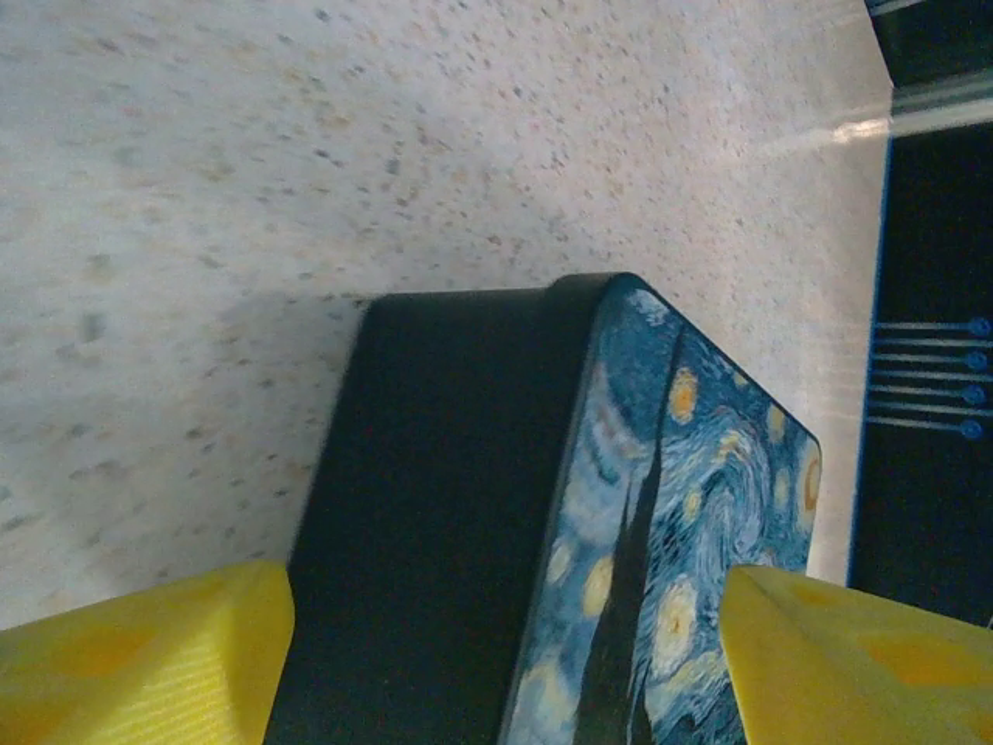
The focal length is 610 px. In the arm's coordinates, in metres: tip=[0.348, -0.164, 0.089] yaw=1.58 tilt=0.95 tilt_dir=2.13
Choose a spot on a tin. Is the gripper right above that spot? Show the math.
Tin: pixel (466, 530)
Spot straight below the gripper: (262, 508)
Offset right in the image ≈ 0.009 m
Offset up in the image ≈ 0.004 m
Image right, in the arm's axes = (cos(yaw), sin(yaw)) = (cos(1.58), sin(1.58)) = (-0.009, 1.000)
Image up, in the arm's axes = (-sin(yaw), cos(yaw)) = (-1.000, -0.009)
Move = offset right × image right + offset up × image up = 0.009 × (-0.009, 1.000) + 0.004 × (-1.000, -0.009) = (-0.004, 0.009) m
Goal = tip + move = (0.348, -0.164) + (-0.004, 0.009) = (0.344, -0.155) m
Distance to move = √((-0.004)² + 0.009²) = 0.010 m
Lined up (within 0.02 m)? 0.010 < 0.02, so yes
